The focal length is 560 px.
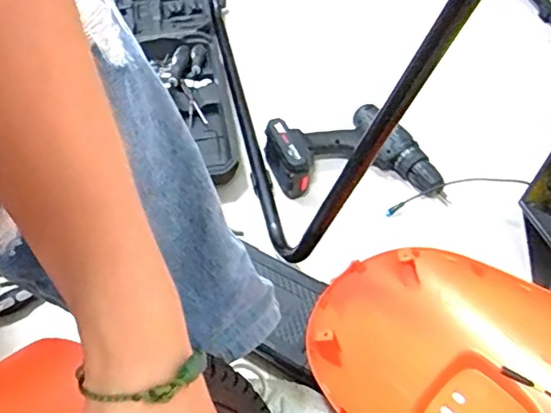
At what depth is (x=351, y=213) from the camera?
2.934 ft

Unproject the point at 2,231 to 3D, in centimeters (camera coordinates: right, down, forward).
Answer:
(-17.0, 1.5, 34.3)

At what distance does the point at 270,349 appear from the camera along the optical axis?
2.174 ft

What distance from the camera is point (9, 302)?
70.0cm

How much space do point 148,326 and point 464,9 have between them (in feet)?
1.29

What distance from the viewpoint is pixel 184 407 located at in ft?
0.74

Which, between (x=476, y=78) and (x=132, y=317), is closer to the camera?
(x=132, y=317)

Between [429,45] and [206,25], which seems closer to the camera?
[429,45]

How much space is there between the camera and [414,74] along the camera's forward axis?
1.818 ft

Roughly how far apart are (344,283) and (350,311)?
0.109 feet

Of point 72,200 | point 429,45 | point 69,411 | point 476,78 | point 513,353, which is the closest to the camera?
point 72,200

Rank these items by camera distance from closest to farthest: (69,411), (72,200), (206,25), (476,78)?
1. (72,200)
2. (69,411)
3. (206,25)
4. (476,78)

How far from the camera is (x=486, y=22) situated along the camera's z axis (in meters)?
1.16

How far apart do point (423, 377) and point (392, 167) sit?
1.055 ft

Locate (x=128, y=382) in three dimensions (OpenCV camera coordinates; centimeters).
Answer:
(-5.5, 6.6, 20.9)

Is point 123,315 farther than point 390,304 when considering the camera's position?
No

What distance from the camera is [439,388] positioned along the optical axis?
640mm

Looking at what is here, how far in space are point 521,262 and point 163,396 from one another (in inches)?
27.99

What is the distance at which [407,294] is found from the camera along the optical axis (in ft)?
2.23

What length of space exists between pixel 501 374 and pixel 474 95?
0.71 meters

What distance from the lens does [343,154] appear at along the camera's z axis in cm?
83.5

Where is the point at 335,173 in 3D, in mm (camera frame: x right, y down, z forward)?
(89, -48, 841)

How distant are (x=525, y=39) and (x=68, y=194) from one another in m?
1.07
